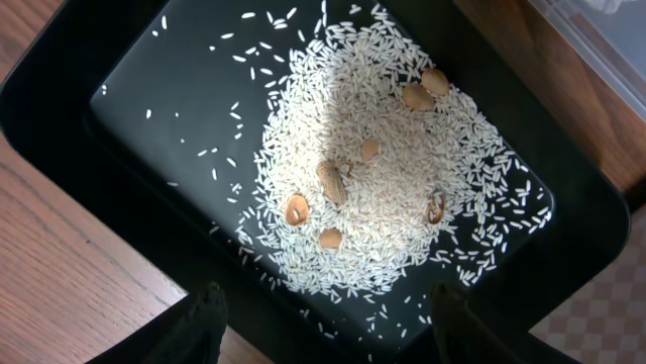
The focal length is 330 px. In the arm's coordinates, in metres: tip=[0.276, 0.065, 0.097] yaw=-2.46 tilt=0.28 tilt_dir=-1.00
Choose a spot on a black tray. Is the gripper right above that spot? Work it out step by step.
Black tray: pixel (108, 176)
Going straight down, the gripper lands at: (318, 208)
Gap right in the image ≈ -0.117 m
Gap up in the image ≈ 0.020 m
Image right, in the arm's axes = (cos(yaw), sin(yaw)) = (cos(-2.46), sin(-2.46)) = (-0.777, -0.630)
Image up, in the arm's axes = (-sin(yaw), cos(yaw)) = (0.630, -0.777)
Move = gap right × image right + gap up × image up = -0.117 × (-0.777, -0.630) + 0.020 × (0.630, -0.777) = (0.104, 0.058) m
Goal = tip + move = (0.276, 0.065) + (0.104, 0.058) = (0.380, 0.123) m
Length of the move = √(0.104² + 0.058²) = 0.119 m
Lined up (within 0.02 m)? 0.119 ≥ 0.02, so no
